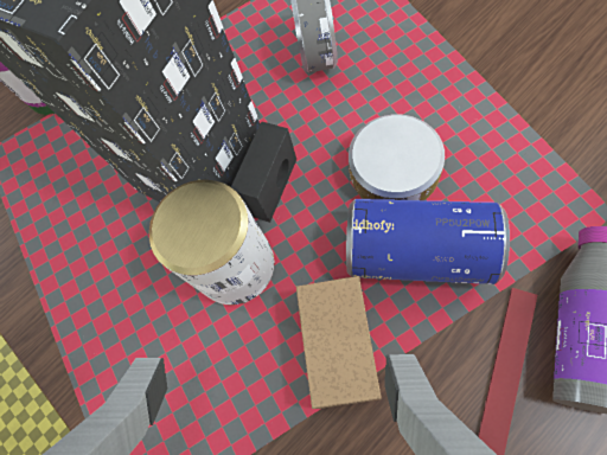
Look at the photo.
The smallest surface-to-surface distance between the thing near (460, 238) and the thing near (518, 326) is 0.8 inches.
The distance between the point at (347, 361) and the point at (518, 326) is 5.8 inches.
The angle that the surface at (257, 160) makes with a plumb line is 90 degrees.
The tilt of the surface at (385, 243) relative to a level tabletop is 25 degrees.
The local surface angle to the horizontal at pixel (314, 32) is 51 degrees.
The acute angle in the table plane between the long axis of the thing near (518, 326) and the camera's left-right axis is 70 degrees.
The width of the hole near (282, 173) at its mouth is 1.1 inches.
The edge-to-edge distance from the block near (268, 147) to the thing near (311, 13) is 3.2 inches.
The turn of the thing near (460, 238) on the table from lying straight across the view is 5 degrees.
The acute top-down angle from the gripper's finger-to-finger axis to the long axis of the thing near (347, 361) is 83 degrees.
